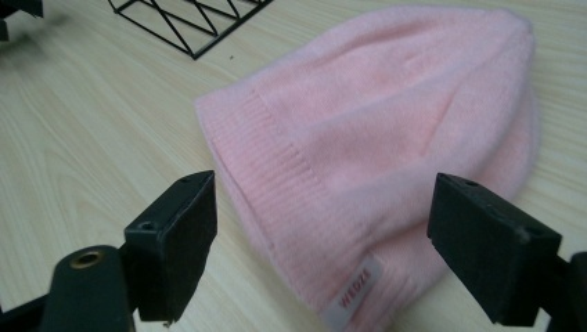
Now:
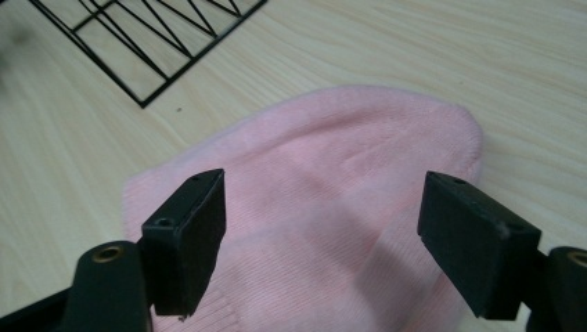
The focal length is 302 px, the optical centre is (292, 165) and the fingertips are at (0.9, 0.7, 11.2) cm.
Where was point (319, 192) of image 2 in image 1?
[385, 87]
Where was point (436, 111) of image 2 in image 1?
[484, 14]
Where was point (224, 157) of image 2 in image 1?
[297, 63]
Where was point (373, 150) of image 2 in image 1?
[430, 51]
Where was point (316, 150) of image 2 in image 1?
[380, 53]
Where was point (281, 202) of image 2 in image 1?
[351, 97]
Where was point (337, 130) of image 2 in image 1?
[395, 39]
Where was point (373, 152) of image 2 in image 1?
[430, 53]
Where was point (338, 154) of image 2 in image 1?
[400, 56]
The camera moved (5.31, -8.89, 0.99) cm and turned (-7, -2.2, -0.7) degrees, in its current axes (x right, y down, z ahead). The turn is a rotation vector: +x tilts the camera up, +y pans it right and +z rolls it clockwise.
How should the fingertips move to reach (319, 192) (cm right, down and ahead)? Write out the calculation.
Same point in image 1: (385, 87)
Lens distortion: small
Without the rotation = (385, 87) rotated by (7, 2.2, 0.7) degrees = (403, 46)
Parallax in y = 46 - 192 = -146 px
Pixels from centre = 46 - 165 = -119 px
Depth = (focal length * move down - pixels from centre * move ahead) / parallax = (302 * (-8.89) - (-119) * 0.99) / (-146) = (-2684.78 - (-117.81)) / (-146) = -2566.97 / (-146) = 17.6 cm
Right of the camera = (x - centre x) * depth / focal length = (319 - 292) * 17.6 / 302 = 1.6 cm
Down from the camera = (y - centre y) * depth / focal length = (192 - 165) * 17.6 / 302 = 1.6 cm
From the fingertips = (right, down, depth) - fingertips = (1.6, 1.6, 17.6) - (0.9, 0.7, 11.2) = (0.7, 0.9, 6.4) cm
Between the fingers? no
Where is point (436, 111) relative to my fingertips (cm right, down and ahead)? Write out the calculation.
Same point in image 1: (484, 14)
Lens distortion: small
Without the rotation = (484, 14) rotated by (7, 2.2, 0.7) degrees = (518, -38)
Parallax in y = -38 - 111 = -149 px
Pixels from centre = -38 - 165 = -203 px
Depth = (focal length * move down - pixels from centre * move ahead) / parallax = (302 * (-8.89) - (-203) * 0.99) / (-149) = (-2684.78 - (-200.97)) / (-149) = -2483.81 / (-149) = 16.7 cm
Right of the camera = (x - centre x) * depth / focal length = (436 - 292) * 16.7 / 302 = 8.0 cm
Down from the camera = (y - centre y) * depth / focal length = (111 - 165) * 16.7 / 302 = -3.0 cm
From the fingertips = (right, down, depth) - fingertips = (8.0, -3.0, 16.7) - (0.9, 0.7, 11.2) = (7.1, -3.7, 5.5) cm
Between the fingers? no
